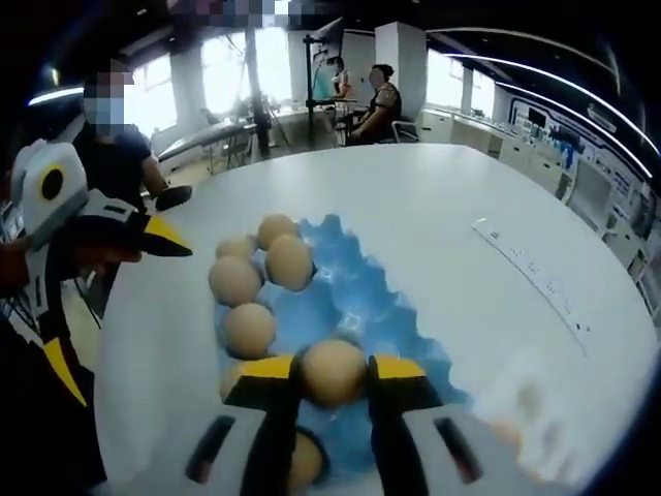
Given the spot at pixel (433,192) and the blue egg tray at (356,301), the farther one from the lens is the spot at pixel (433,192).
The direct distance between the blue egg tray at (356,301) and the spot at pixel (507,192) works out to 20.5 inches.
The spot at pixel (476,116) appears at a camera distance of 148.4 inches.
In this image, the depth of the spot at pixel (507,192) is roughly 15.9 inches.
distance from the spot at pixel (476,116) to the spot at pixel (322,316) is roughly 245.6 inches
